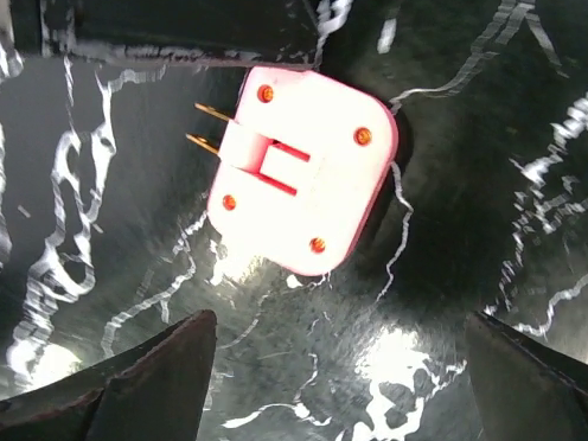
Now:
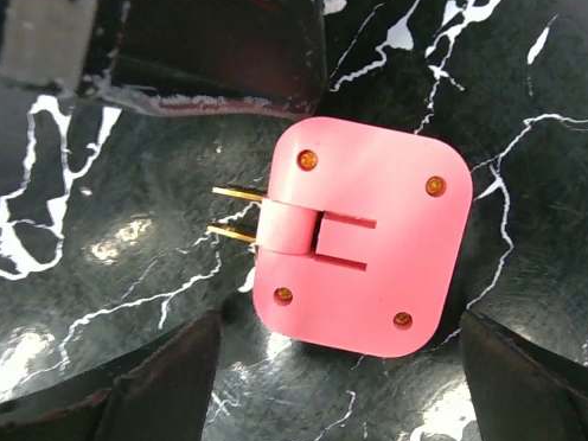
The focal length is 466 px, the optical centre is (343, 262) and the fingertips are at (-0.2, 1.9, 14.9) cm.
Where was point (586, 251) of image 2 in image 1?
[478, 200]
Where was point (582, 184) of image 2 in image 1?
[456, 142]
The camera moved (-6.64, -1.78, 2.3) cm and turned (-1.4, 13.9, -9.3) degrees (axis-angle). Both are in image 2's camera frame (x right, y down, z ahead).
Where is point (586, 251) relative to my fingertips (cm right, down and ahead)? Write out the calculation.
Match in image 1: (478, 200)
Lens distortion: small
Without the rotation = (478, 200) rotated by (1.4, -13.9, 9.3) degrees = (371, 204)
Shift in x = 371 - 586 = -215 px
Pixels from centre = 371 - 343 = 28 px
Depth = (focal length × move right - pixels from centre × move ahead) / shift = (466 × (-6.64) - 28 × 2.3) / (-215) = (-3094.24 - 64.4) / (-215) = -3158.64 / (-215) = 14.7 cm
Right of the camera = (x - centre x) × depth / focal length = (586 - 343) × 14.7 / 466 = 7.7 cm
Down from the camera = (y - centre y) × depth / focal length = (251 - 262) × 14.7 / 466 = -0.3 cm
Offset = (right, down, depth) - fingertips = (7.7, -0.3, 14.7) - (-0.2, 1.9, 14.9) = (7.9, -2.2, -0.2) cm
Would closing now pinch that exact spot? no
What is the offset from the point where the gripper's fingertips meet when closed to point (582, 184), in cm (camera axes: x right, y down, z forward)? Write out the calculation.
Match in image 1: (456, 142)
Lens distortion: small
Without the rotation = (456, 142) rotated by (1.4, -13.9, 9.3) degrees = (360, 144)
Shift in x = 360 - 582 = -222 px
Pixels from centre = 360 - 343 = 17 px
Depth = (focal length × move right - pixels from centre × move ahead) / shift = (466 × (-6.64) - 17 × 2.3) / (-222) = (-3094.24 - 39.1) / (-222) = -3133.34 / (-222) = 14.1 cm
Right of the camera = (x - centre x) × depth / focal length = (582 - 343) × 14.1 / 466 = 7.2 cm
Down from the camera = (y - centre y) × depth / focal length = (184 - 262) × 14.1 / 466 = -2.4 cm
Offset = (right, down, depth) - fingertips = (7.2, -2.4, 14.1) - (-0.2, 1.9, 14.9) = (7.4, -4.3, -0.8) cm
Would closing now pinch that exact spot? no
